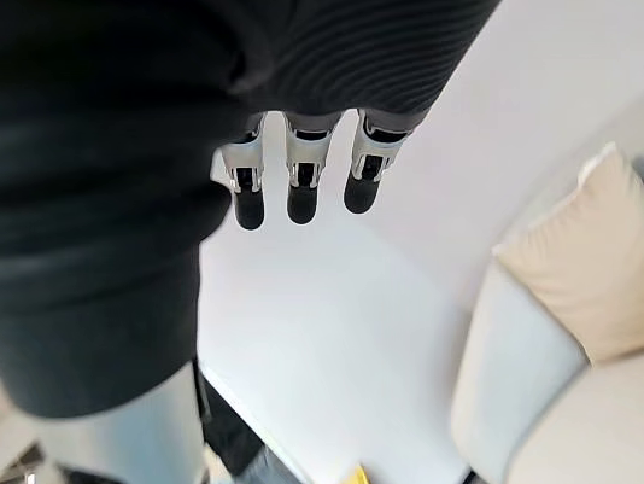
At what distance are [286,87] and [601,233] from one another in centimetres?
85.2

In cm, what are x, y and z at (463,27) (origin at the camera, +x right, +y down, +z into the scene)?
(2.4, -3.7, 6.5)

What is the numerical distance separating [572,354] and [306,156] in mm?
903

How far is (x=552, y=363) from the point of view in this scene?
84.9cm

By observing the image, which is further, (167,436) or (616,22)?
(616,22)

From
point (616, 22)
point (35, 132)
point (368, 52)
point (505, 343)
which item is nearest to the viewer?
point (35, 132)

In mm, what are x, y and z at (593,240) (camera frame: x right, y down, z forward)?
(518, -2, 751)

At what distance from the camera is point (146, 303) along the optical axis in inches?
2.34

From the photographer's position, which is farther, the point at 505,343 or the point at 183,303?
the point at 505,343

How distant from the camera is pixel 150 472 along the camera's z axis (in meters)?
0.06

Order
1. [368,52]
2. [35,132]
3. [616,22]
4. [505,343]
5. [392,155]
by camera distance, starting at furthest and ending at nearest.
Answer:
[505,343] → [616,22] → [392,155] → [368,52] → [35,132]

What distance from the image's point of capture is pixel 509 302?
96.0cm

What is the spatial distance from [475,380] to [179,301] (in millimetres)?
1030

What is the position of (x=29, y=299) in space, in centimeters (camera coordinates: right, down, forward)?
(-4.1, 0.8, 4.7)

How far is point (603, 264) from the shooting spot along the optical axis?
75.2cm

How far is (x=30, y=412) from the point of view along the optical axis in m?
0.06

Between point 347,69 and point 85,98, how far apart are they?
0.144 feet

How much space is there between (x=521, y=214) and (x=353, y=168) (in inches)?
34.88

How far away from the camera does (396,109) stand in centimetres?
8.4

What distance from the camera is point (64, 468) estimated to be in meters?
0.06

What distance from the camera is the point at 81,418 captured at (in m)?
0.06

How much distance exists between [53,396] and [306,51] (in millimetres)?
70

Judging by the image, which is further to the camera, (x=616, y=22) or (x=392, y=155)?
(x=616, y=22)
